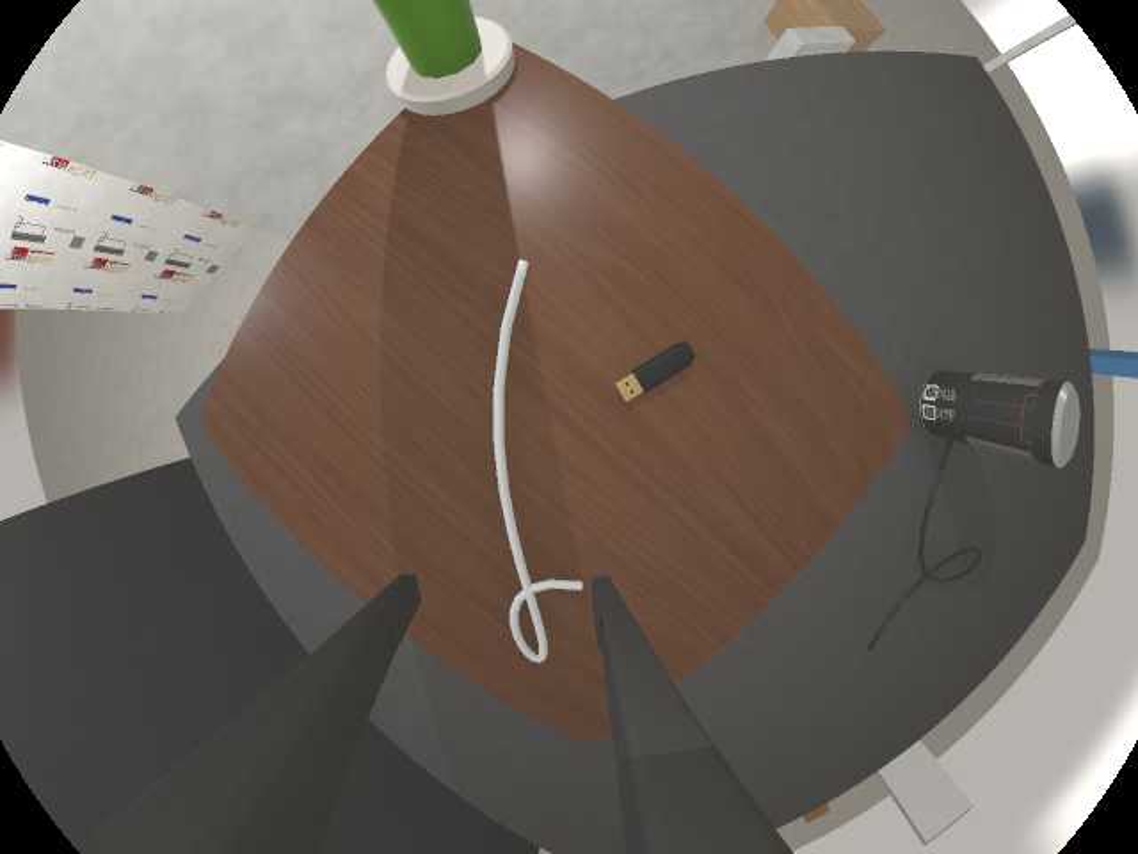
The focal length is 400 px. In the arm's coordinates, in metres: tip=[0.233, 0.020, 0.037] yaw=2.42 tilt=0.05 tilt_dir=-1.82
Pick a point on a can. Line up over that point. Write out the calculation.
Can: at (1003, 413)
Where the gripper would land: (531, 491)
Error right in the picture ≈ 0.298 m
Error up in the picture ≈ 0.053 m
Picture right, in the arm's axes = (cos(yaw), sin(yaw)) = (cos(2.42), sin(2.42)) = (-0.751, 0.661)
Picture up, in the arm's axes = (-sin(yaw), cos(yaw)) = (-0.661, -0.751)
Move = error right × picture right + error up × picture up = 0.298 × (-0.751, 0.661) + 0.053 × (-0.661, -0.751) = (-0.259, 0.157) m
Goal = tip + move = (0.233, 0.020) + (-0.259, 0.157) = (-0.026, 0.177) m
Distance to move = √((-0.259)² + 0.157²) = 0.303 m
Already lined up (within 0.02 m)? 0.303 ≥ 0.02, so no
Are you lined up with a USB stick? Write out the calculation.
USB stick: at (657, 370)
Where the gripper would land: (531, 491)
Error right in the picture ≈ 0.073 m
Error up in the picture ≈ 0.071 m
Picture right, in the arm's axes = (cos(yaw), sin(yaw)) = (cos(2.42), sin(2.42)) = (-0.751, 0.661)
Picture up, in the arm's axes = (-sin(yaw), cos(yaw)) = (-0.661, -0.751)
Move = error right × picture right + error up × picture up = 0.073 × (-0.751, 0.661) + 0.071 × (-0.661, -0.751) = (-0.102, -0.005) m
Goal = tip + move = (0.233, 0.020) + (-0.102, -0.005) = (0.131, 0.015) m
Distance to move = √((-0.102)² + (-0.005)²) = 0.102 m
Lined up (within 0.02 m)? 0.102 ≥ 0.02, so no
